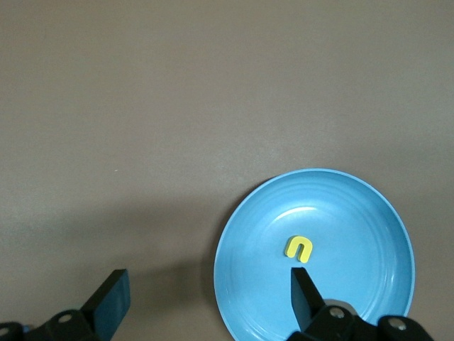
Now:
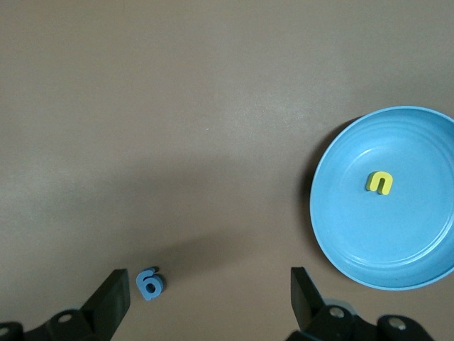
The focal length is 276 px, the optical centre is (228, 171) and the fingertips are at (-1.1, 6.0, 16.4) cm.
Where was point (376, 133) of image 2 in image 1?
[300, 194]
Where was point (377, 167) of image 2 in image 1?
[298, 231]
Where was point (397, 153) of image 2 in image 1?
[320, 218]
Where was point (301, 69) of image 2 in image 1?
[225, 119]
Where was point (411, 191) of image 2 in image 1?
[333, 261]
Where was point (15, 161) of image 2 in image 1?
out of view
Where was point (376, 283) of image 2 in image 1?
out of view
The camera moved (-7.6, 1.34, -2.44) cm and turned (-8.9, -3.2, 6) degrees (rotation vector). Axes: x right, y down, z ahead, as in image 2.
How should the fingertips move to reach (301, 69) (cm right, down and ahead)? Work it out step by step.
Match in image 1: (225, 119)
Lens distortion: small
With the camera's turn undone = (225, 119) rotated by (8.9, 3.2, -6) degrees = (233, 73)
Parallax in x = 233 - 301 = -68 px
Pixels from centre = 233 - 228 = 5 px
Depth = (focal length * move right - pixels from centre * move ahead) / parallax = (276 * (-7.6) - 5 * (-2.44)) / (-68) = (-2097.6 - (-12.2)) / (-68) = -2085.4 / (-68) = 30.7 cm
Right of the camera = (x - centre x) * depth / focal length = (301 - 228) * 30.7 / 276 = 8.1 cm
Down from the camera = (y - centre y) * depth / focal length = (69 - 171) * 30.7 / 276 = -11.3 cm
From the fingertips = (right, down, depth) - fingertips = (8.1, -11.3, 30.7) - (-1.1, 6.0, 16.4) = (9.2, -17.3, 14.3) cm
Between the fingers? no
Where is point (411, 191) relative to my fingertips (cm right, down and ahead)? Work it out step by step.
Match in image 1: (333, 261)
Lens distortion: small
With the camera's turn undone = (333, 261) rotated by (8.9, 3.2, -6) degrees = (354, 205)
Parallax in x = 354 - 411 = -57 px
Pixels from centre = 354 - 228 = 126 px
Depth = (focal length * move right - pixels from centre * move ahead) / parallax = (276 * (-7.6) - 126 * (-2.44)) / (-57) = (-2097.6 - (-307.44)) / (-57) = -1790.16 / (-57) = 31.4 cm
Right of the camera ≈ 21.2 cm
Down from the camera ≈ 2.3 cm
From the fingertips = (right, down, depth) - fingertips = (21.2, 2.3, 31.4) - (-1.1, 6.0, 16.4) = (22.3, -3.7, 15.0) cm
Between the fingers? no
